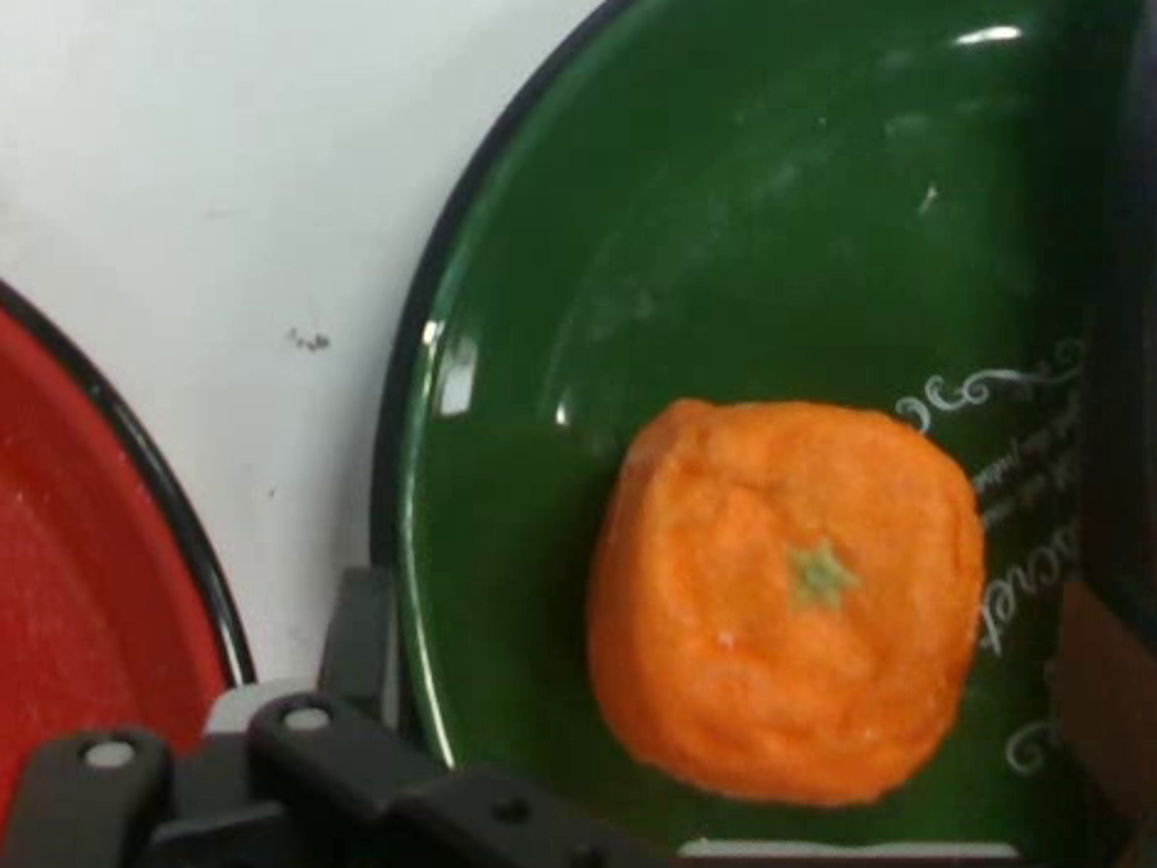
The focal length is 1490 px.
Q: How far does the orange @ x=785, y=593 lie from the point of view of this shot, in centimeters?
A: about 20.4 centimeters
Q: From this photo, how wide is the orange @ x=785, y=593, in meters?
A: about 0.054 meters
